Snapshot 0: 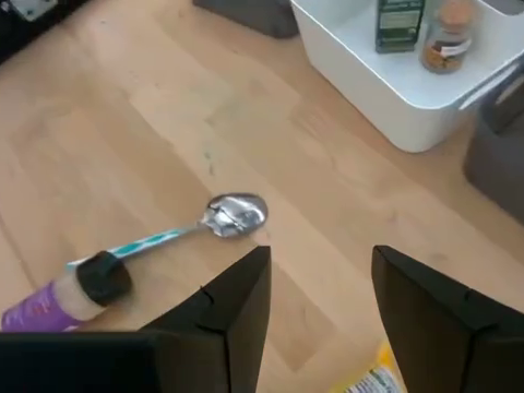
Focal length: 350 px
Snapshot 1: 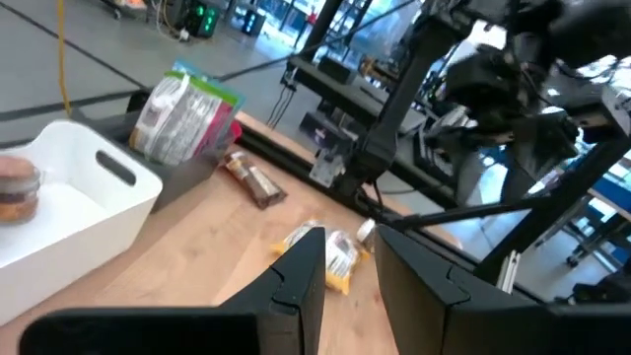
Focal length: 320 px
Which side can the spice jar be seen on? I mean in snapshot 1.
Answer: left
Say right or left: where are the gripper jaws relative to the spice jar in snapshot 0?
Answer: left
